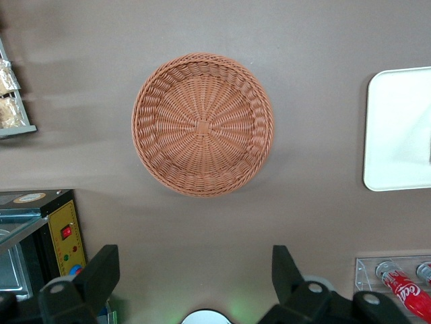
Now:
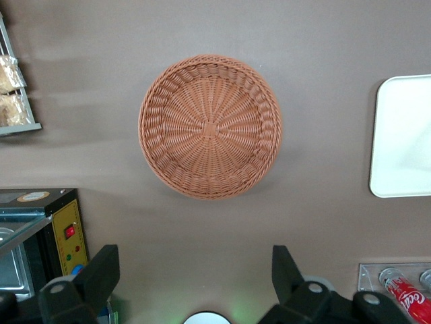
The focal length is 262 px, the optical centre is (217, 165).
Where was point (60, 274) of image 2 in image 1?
[58, 274]
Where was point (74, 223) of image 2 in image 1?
[71, 224]
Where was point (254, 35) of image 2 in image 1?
[244, 33]
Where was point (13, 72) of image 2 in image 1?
[7, 75]
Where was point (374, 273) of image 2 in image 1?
[371, 266]
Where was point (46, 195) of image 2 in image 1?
[42, 196]
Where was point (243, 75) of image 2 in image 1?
[234, 73]
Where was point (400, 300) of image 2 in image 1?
[396, 293]
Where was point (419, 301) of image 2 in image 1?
[414, 293]
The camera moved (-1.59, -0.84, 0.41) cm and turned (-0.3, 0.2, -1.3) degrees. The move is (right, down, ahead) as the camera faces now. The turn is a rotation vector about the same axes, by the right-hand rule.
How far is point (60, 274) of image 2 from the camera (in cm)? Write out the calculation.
Match in image 1: (58, 274)
Lens distortion: small
Corrected for the turn = (58, 274) rotated by (0.3, -0.2, 1.3) degrees = (55, 269)
Disparity in x = 55 − 60 = -5 px, too small to triangulate
Depth ≈ 56.2 cm
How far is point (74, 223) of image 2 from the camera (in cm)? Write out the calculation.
Match in image 1: (71, 224)
Lens distortion: small
Corrected for the turn = (71, 224) rotated by (0.3, -0.2, 1.3) degrees = (69, 219)
Disparity in x = 69 − 74 = -5 px, too small to triangulate
Depth ≈ 61.1 cm
